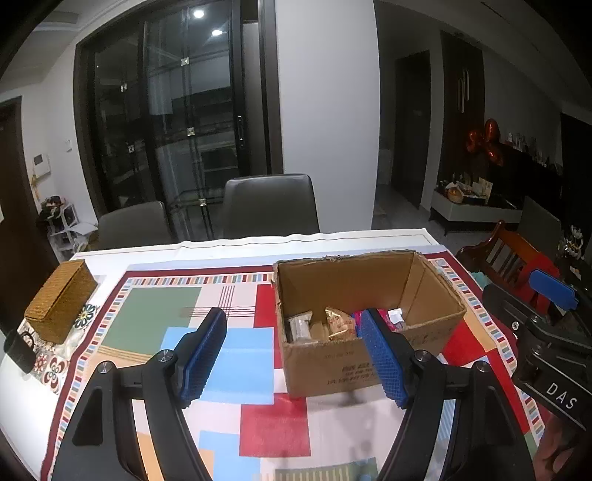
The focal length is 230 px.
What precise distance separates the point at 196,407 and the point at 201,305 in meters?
0.230

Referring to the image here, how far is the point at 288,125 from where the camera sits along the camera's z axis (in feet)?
3.766

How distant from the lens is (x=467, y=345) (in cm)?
31.6

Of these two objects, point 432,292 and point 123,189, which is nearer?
point 432,292

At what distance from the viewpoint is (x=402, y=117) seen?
261.1cm

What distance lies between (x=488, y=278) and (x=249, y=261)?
2.858 feet

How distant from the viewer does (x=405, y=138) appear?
2677mm

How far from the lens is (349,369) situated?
240 millimetres

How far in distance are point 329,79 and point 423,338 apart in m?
1.317

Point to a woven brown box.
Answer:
(61,305)

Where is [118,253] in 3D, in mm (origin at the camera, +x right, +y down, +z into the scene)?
(-640, 7, 655)

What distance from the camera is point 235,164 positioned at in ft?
4.514

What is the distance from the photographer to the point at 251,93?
1109 mm

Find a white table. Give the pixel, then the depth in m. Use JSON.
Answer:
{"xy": [388, 236], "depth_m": 0.666}

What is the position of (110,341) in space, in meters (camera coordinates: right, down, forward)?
(-0.402, 0.197, 0.351)

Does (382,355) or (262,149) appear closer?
(382,355)

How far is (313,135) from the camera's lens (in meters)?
1.187

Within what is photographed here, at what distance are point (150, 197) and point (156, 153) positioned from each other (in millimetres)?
373

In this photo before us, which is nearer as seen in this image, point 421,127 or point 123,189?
point 123,189
